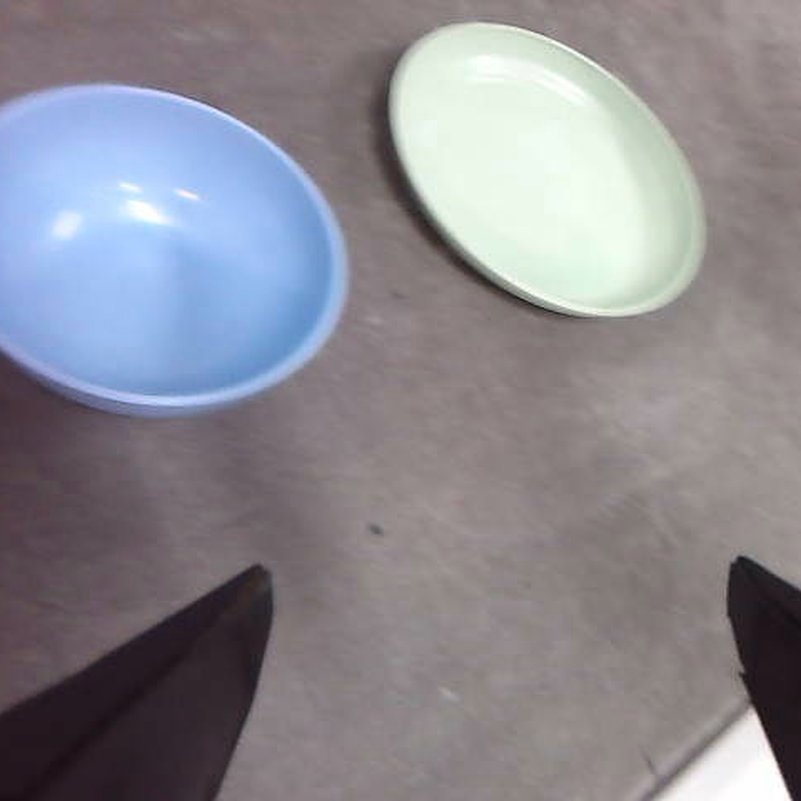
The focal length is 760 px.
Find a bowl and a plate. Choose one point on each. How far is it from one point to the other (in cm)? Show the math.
Bowl: at (137, 242), depth ≈ 32.3 cm
Plate: at (544, 162), depth ≈ 46.4 cm
Offset in the image plane ≈ 19.7 cm
Depth offset = 46.4 - 32.3 = 14.1 cm
Straight-line distance = sqrt(offset in the image plane^2 + depth offset^2) = sqrt(19.7^2 + 14.1^2) = 24.2 cm
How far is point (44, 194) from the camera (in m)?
0.295
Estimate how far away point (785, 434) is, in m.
0.466
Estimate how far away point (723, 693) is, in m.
0.371
